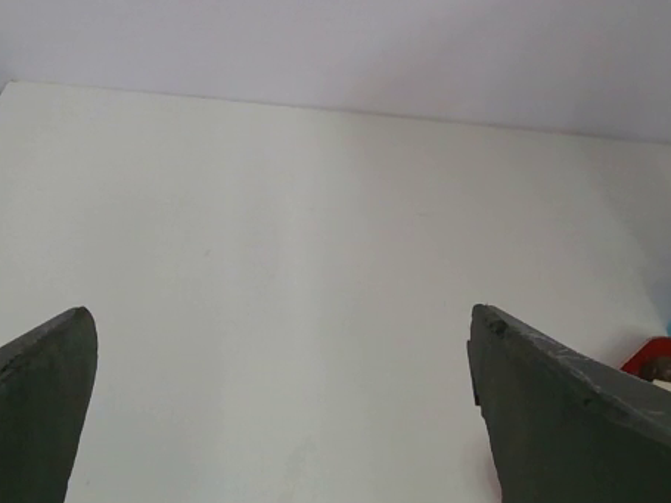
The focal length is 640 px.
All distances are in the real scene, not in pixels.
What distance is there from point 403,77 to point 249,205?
0.823 feet

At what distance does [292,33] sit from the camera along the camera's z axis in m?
0.67

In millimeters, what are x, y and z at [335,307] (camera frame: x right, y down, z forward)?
(-1, 46, 524)

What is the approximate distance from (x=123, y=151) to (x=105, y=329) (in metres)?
0.23

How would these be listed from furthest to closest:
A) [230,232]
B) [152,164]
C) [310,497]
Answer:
1. [152,164]
2. [230,232]
3. [310,497]

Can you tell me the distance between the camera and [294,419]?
0.44 metres

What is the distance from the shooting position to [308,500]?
15.89 inches

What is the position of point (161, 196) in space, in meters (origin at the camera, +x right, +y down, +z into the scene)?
(-0.164, -0.051, 0.584)

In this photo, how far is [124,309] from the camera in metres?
0.48

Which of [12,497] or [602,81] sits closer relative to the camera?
[12,497]

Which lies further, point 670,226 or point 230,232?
point 670,226

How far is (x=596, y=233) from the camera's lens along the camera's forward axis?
65.5 centimetres

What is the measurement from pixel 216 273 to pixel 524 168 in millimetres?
379

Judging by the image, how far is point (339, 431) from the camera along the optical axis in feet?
1.45

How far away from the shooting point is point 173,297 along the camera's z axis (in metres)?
0.50

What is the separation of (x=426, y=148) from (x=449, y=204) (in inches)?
3.76

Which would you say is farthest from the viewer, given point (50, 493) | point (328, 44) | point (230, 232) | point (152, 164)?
point (328, 44)

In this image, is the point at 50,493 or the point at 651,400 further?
the point at 50,493

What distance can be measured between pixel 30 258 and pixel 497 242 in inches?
16.59

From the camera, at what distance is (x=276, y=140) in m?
0.68

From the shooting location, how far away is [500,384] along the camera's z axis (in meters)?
0.13

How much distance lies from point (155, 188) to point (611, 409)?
0.55 m

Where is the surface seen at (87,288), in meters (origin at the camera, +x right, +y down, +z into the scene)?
(-0.198, 0.029, 0.492)
